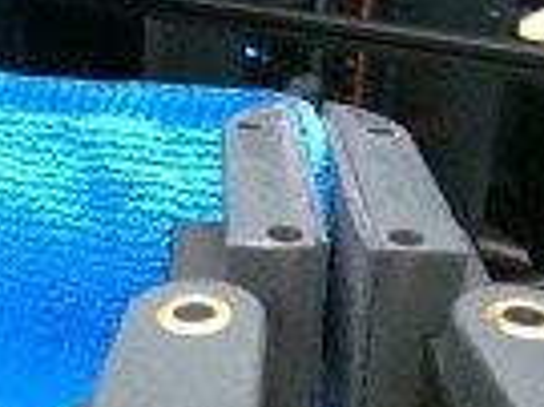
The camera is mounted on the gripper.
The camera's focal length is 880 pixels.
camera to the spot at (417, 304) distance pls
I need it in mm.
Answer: 80 mm
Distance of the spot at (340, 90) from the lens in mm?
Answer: 2127 mm
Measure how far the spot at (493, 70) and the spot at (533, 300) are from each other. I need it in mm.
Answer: 1062 mm
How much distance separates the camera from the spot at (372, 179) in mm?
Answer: 91 mm
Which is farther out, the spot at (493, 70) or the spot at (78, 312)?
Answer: the spot at (493, 70)
